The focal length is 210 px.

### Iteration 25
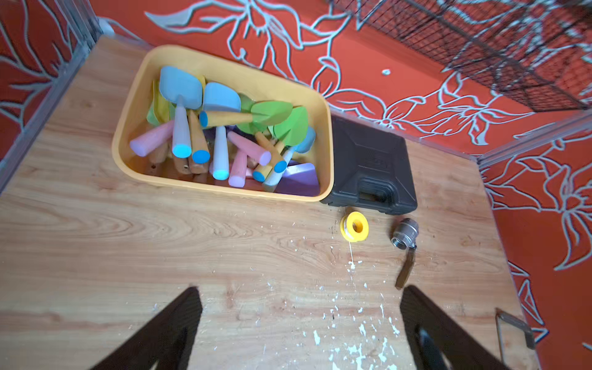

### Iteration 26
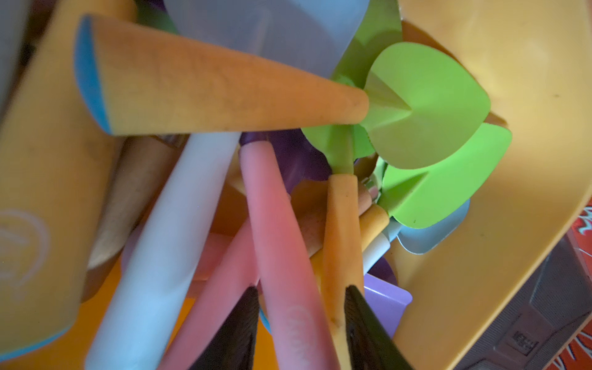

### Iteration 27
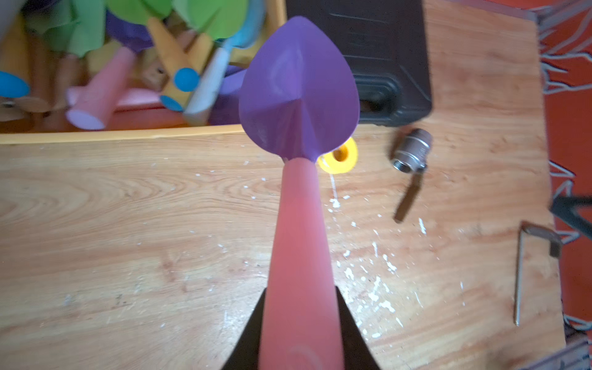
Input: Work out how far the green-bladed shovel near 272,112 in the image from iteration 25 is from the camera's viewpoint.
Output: 47 centimetres
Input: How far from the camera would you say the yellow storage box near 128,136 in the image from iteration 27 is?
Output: 20 centimetres
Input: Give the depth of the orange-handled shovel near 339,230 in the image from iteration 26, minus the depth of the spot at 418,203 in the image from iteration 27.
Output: -26 centimetres
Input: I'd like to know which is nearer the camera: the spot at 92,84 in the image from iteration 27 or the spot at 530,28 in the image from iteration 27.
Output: The spot at 92,84 in the image from iteration 27
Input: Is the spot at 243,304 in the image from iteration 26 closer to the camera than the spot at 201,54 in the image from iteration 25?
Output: Yes
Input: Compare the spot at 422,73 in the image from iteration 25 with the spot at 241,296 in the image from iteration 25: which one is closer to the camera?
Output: The spot at 241,296 in the image from iteration 25
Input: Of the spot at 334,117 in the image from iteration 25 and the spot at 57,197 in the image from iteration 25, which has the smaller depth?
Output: The spot at 57,197 in the image from iteration 25
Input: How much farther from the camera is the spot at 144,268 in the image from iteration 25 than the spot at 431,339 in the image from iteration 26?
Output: 14 centimetres
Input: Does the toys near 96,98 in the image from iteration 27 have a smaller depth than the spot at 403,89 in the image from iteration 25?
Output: Yes
